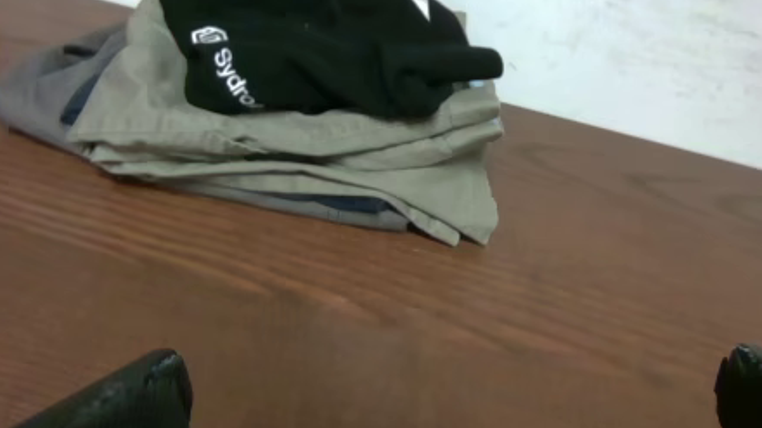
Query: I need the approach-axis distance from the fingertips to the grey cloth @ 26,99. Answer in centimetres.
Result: 28.3 cm
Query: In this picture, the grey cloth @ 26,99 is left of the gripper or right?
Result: Left
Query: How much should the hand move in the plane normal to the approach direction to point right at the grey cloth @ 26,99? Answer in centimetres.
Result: Left: 28.5 cm, down: 4.3 cm
